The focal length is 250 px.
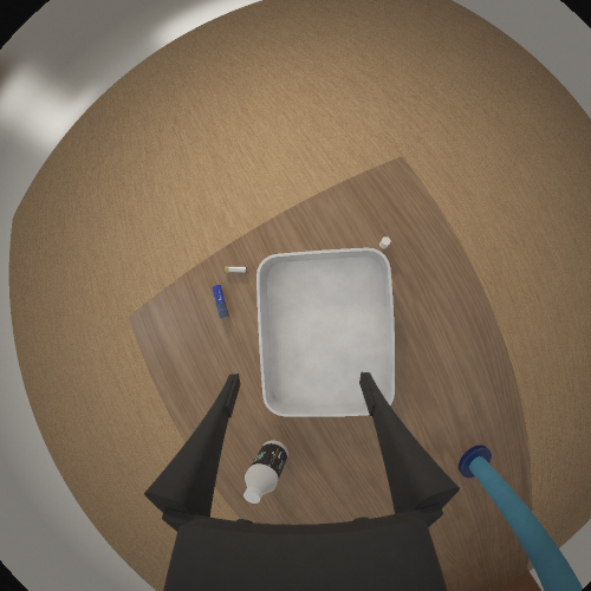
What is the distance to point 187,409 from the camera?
524 millimetres

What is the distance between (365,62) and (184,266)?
2.217 meters

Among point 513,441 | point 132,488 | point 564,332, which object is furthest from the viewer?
point 132,488

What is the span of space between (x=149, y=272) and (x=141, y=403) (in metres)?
0.965

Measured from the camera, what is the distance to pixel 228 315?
1.675ft

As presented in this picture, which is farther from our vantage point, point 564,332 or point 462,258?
point 564,332

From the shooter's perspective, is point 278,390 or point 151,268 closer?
point 278,390

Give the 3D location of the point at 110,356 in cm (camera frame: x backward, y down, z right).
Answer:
(-154.9, 46.6, -148.1)

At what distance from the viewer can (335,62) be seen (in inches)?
56.14

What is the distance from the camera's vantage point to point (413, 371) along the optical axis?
446 millimetres

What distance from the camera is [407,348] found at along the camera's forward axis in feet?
1.485

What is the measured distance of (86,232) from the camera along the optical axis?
1.717 m

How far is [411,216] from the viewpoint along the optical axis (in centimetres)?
46.9

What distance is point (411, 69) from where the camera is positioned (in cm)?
131.1

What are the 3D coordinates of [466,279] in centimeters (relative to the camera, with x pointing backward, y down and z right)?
(-43.9, -3.7, 36.3)

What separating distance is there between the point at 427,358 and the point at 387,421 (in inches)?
16.29

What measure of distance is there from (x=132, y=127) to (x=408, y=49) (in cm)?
281.3
